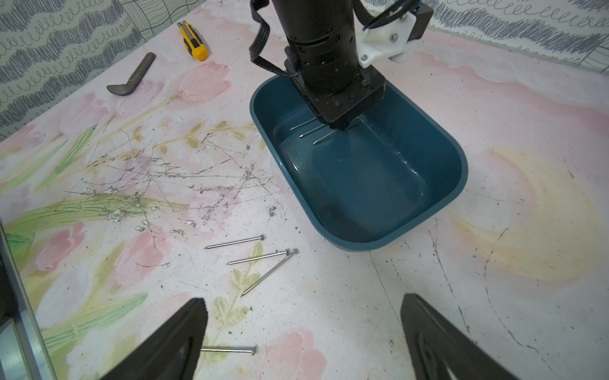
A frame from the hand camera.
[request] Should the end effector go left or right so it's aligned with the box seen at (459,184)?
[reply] Right
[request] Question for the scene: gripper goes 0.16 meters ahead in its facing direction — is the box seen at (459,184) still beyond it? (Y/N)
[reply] N
